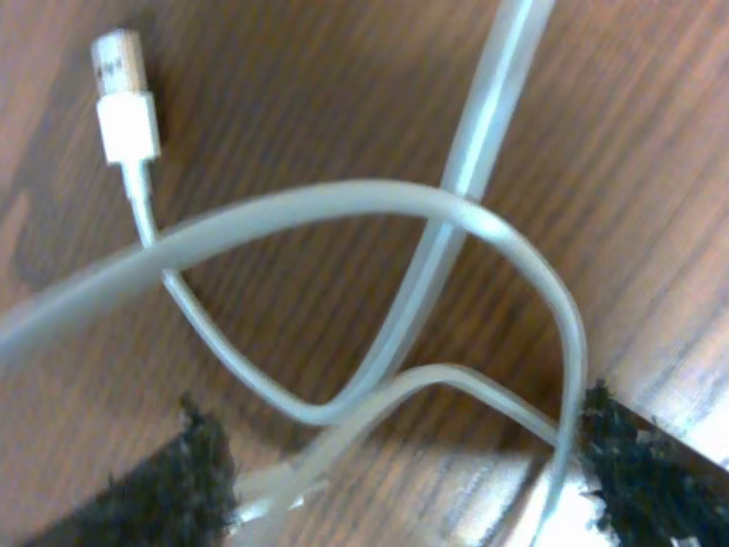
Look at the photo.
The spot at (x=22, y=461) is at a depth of 13.7 cm.
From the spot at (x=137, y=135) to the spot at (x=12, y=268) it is 5.5 cm.
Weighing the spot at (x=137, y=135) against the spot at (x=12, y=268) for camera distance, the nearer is the spot at (x=137, y=135).
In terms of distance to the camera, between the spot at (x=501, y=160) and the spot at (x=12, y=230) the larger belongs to the spot at (x=12, y=230).
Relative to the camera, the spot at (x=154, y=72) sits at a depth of 11.4 cm.
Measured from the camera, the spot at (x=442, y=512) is 10.9 cm away.
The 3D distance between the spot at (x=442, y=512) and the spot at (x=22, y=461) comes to 11.3 cm.
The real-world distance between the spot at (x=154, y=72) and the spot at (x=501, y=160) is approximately 8.1 cm.
